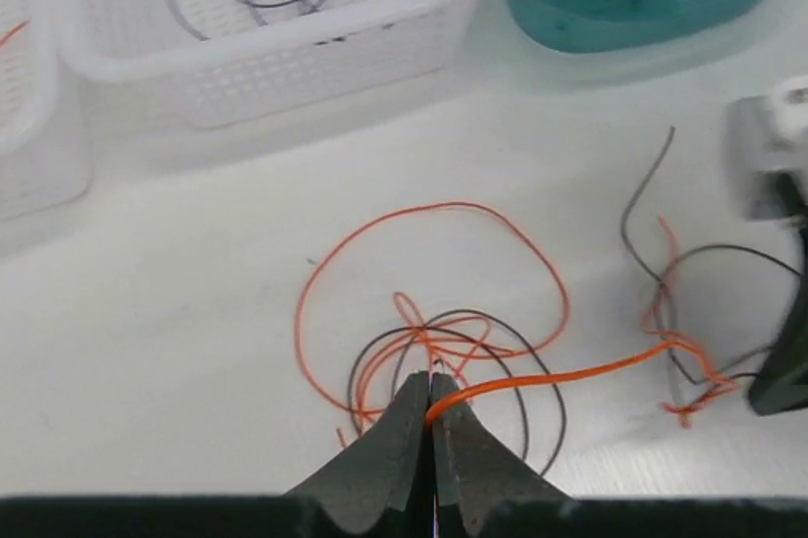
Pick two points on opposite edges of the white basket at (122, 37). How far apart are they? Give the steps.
Real size: about 23.2 cm
Opposite edges: (60, 26), (466, 26)
Apparent size = 466 - 60 = 406 px
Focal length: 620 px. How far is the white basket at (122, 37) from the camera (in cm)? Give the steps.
Distance = focal length * real size / apparent size = 620 * 23.2 / 406 = 35.4 cm
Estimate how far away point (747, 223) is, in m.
0.394
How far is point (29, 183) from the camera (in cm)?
36.7
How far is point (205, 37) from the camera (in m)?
0.455
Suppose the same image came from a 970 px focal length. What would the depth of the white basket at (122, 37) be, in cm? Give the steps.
Distance = focal length * real size / apparent size = 970 * 23.2 / 406 = 55.4 cm
